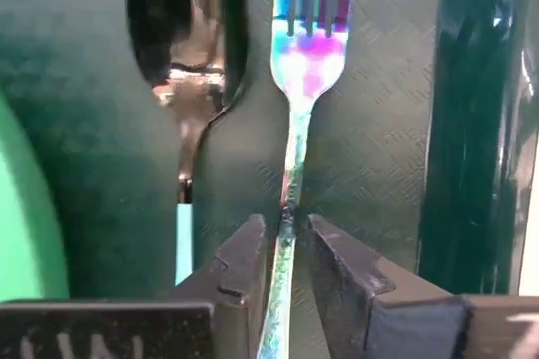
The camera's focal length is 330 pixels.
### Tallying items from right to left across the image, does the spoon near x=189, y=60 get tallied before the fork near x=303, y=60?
No

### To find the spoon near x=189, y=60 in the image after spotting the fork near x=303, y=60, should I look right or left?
Left

